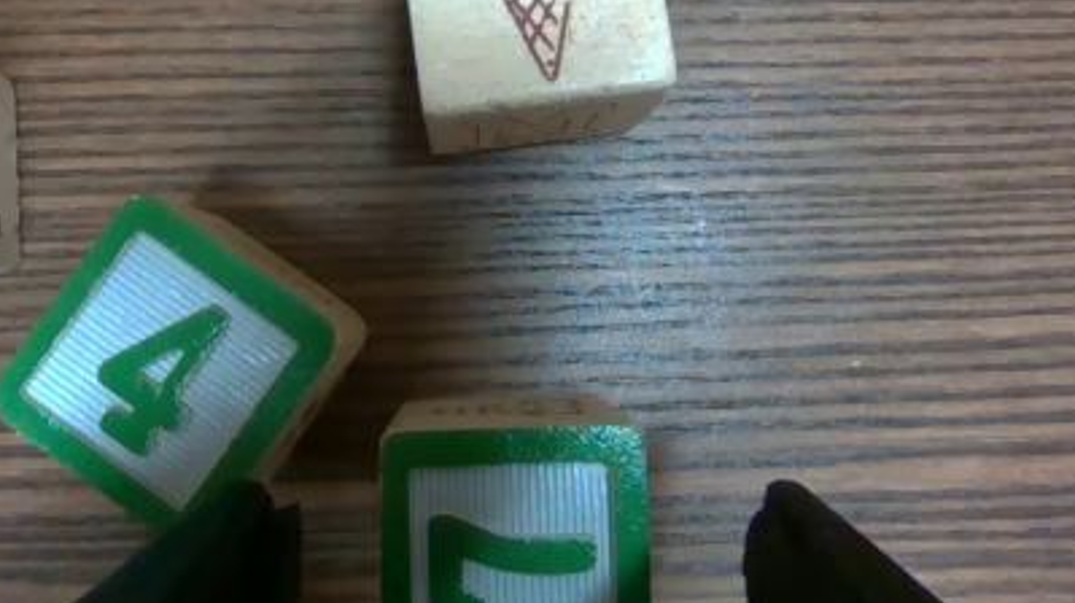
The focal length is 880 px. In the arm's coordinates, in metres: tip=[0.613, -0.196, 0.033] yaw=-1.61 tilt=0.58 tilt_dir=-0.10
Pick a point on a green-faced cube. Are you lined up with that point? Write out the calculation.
Green-faced cube: pixel (518, 526)
Spot straight below the gripper: (482, 530)
Offset right in the picture ≈ 0.004 m
Offset up in the picture ≈ 0.000 m
Picture right, in the arm's axes = (cos(yaw), sin(yaw)) = (cos(-1.61), sin(-1.61)) = (-0.039, -0.999)
Picture up, in the arm's axes = (-sin(yaw), cos(yaw)) = (0.999, -0.039)
Move = offset right × picture right + offset up × picture up = 0.004 × (-0.039, -0.999) + 0.000 × (0.999, -0.039) = (0.000, -0.004) m
Target = tip + move = (0.613, -0.196) + (0.000, -0.004) = (0.613, -0.200) m
Distance to move = √(0.000² + (-0.004)²) = 0.004 m
Lined up (within 0.02 m)? 0.004 < 0.02, so yes
